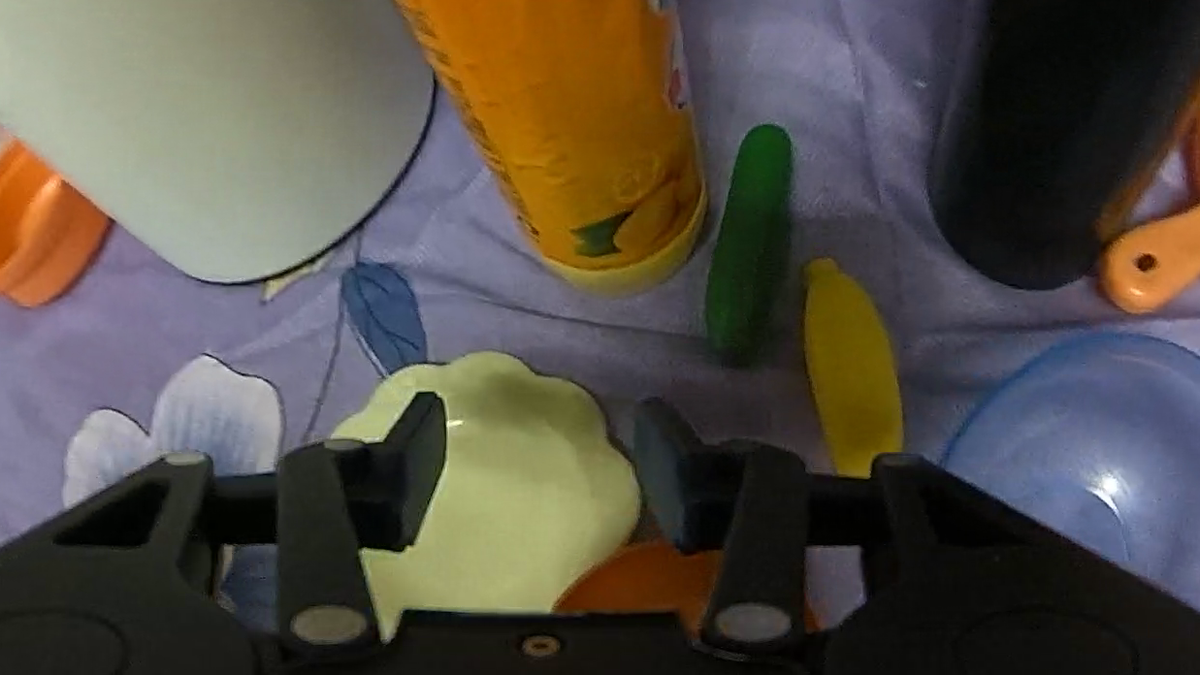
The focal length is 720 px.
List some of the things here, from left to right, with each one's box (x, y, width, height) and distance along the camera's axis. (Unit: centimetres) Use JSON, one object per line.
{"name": "light green scalloped plate", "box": [334, 352, 306, 283], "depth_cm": 19.0}
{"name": "orange plastic cup", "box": [556, 539, 167, 96], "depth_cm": 14.3}
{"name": "yellow toy banana", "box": [804, 259, 99, 218], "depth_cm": 16.2}

